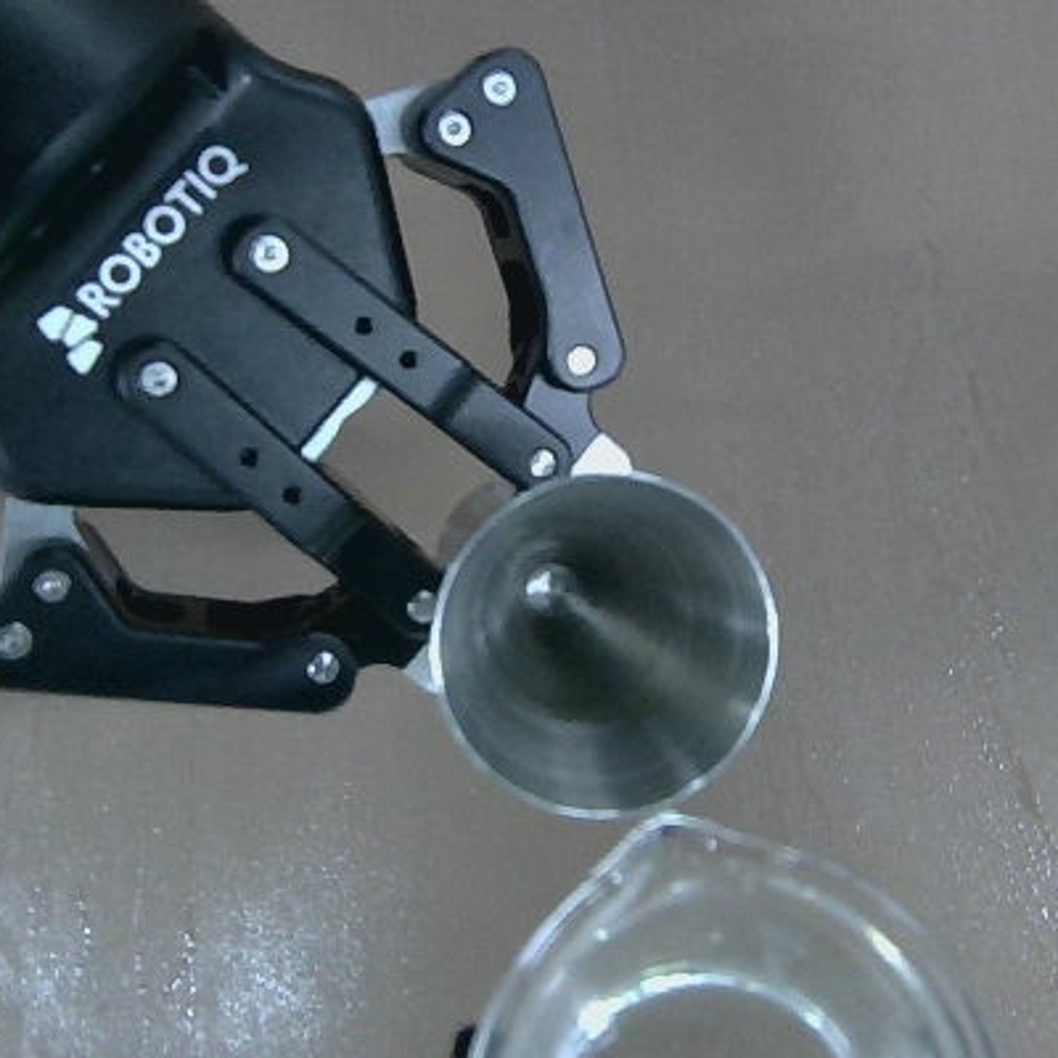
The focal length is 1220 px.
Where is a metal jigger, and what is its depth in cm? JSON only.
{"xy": [607, 628], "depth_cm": 20.6}
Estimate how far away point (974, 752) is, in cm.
36.3
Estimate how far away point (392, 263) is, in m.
0.198
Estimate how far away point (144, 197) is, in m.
0.185
